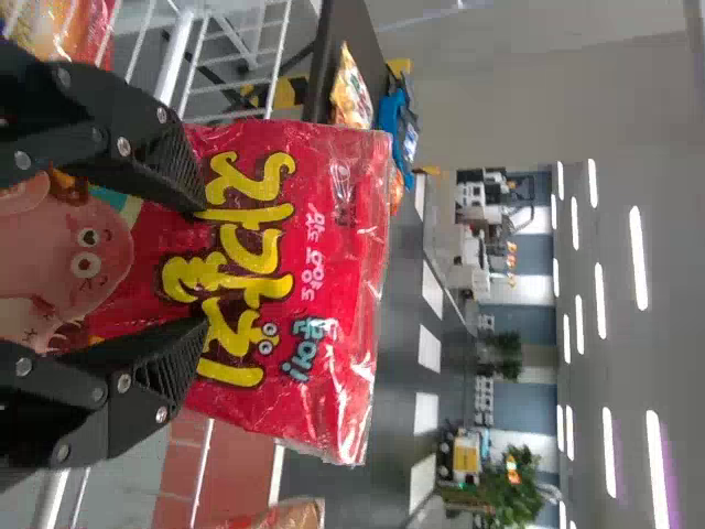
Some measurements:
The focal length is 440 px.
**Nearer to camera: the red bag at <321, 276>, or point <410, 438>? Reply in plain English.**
The red bag at <321, 276> sits closer.

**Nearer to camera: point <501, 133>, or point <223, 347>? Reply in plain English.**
Point <223, 347> sits closer.

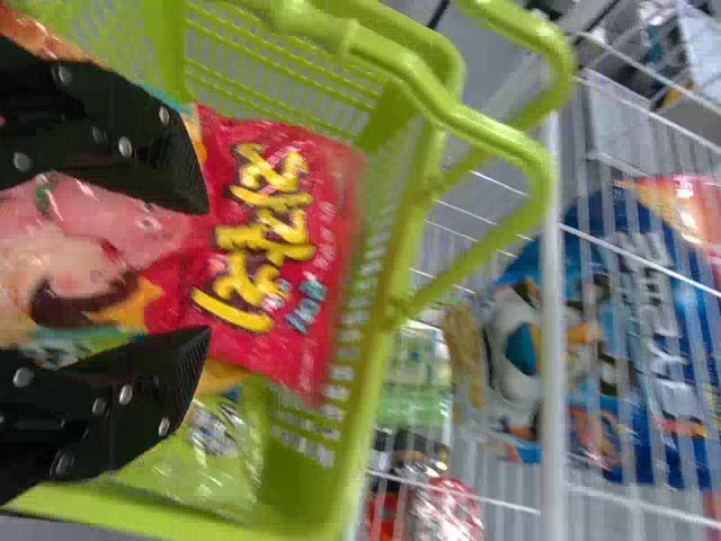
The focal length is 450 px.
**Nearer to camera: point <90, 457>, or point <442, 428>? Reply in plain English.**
Point <90, 457> sits closer.

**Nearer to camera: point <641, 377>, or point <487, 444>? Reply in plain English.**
Point <641, 377> sits closer.

